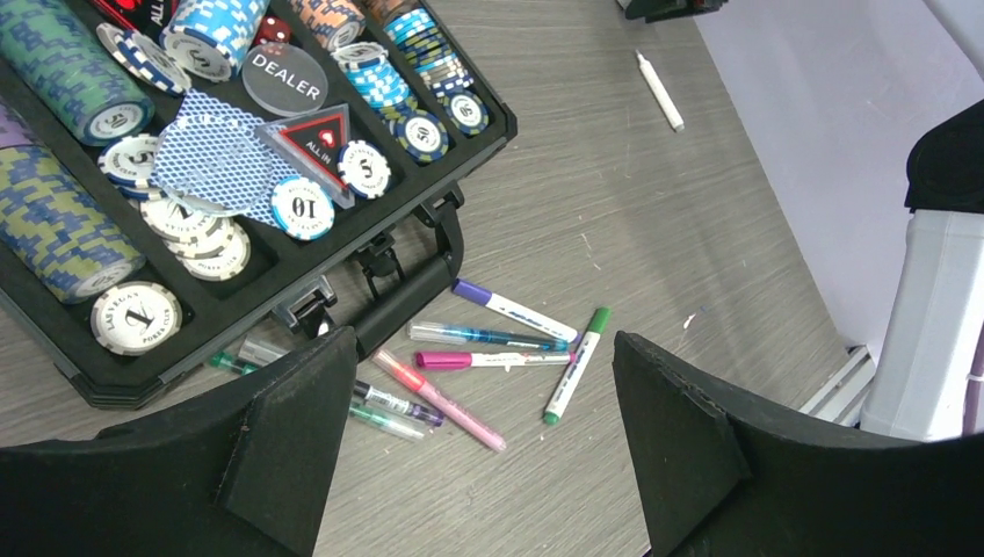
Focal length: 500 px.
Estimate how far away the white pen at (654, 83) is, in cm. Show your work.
True size ≈ 11.4 cm
Opposite edges: (636, 50), (681, 130)
Size in pixels = √((681 − 636)² + (130 − 50)²) = 92 px
Depth = focal length × true size / size in pixels = 500 × 11.4 / 92 = 62.0 cm
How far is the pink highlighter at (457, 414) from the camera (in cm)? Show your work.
True size ≈ 11.9 cm
Opposite edges: (376, 352), (504, 450)
Size in pixels = √((504 − 376)² + (450 − 352)²) = 161 px
Depth = focal length × true size / size in pixels = 500 × 11.9 / 161 = 37.0 cm
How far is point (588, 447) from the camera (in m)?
0.42
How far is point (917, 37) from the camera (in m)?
0.56
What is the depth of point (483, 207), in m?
0.43
